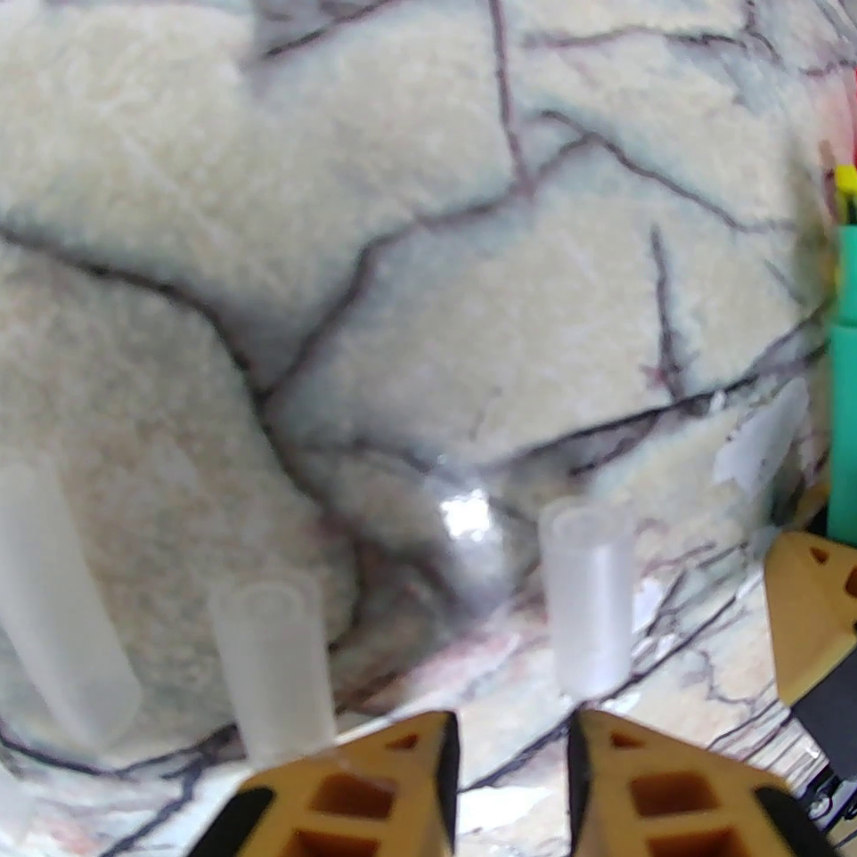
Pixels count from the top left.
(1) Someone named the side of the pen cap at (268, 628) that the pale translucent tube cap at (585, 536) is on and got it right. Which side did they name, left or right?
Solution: right
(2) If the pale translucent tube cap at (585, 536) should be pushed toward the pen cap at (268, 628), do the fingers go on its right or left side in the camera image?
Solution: right
